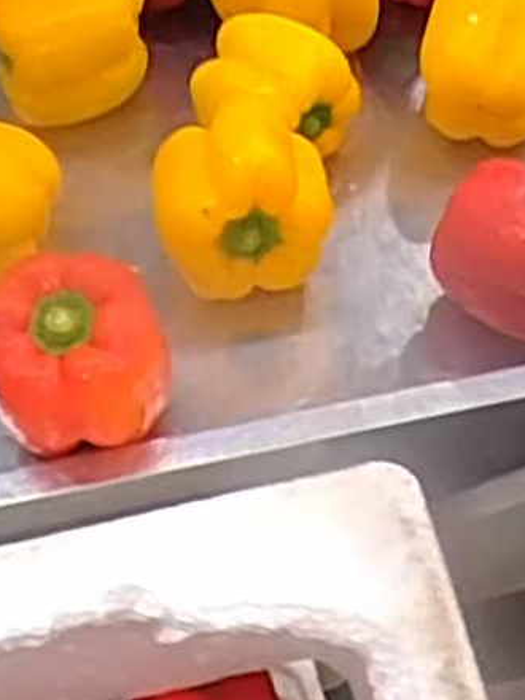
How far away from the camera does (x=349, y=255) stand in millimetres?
686

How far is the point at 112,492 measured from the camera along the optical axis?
0.576 meters

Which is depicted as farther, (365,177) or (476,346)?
(365,177)

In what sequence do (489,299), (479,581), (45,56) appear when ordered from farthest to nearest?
(479,581)
(45,56)
(489,299)

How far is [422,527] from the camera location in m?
0.414

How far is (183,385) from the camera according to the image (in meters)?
0.648

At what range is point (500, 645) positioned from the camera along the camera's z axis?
114.1 centimetres

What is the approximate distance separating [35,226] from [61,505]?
0.155m

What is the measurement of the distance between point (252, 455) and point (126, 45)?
0.918 ft

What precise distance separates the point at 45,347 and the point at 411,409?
0.179m

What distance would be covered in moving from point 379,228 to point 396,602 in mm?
336

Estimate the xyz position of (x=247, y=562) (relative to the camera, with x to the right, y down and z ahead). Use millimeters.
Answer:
(-5, 73, 410)

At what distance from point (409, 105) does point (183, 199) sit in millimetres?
237

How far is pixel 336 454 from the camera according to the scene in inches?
23.16

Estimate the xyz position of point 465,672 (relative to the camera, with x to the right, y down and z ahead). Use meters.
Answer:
(0.067, 0.107, 0.393)

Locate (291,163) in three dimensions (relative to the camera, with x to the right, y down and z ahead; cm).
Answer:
(1.5, -9.4, 62.2)

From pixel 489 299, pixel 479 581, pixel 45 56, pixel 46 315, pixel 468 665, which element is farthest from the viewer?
pixel 479 581

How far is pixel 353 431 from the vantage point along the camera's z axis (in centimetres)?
58.4

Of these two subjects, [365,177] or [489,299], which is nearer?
[489,299]

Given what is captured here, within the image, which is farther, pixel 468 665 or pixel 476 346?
pixel 476 346

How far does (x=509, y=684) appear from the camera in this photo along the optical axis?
113.4cm

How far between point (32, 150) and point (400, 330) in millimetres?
221

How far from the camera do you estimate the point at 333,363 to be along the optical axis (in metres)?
0.640
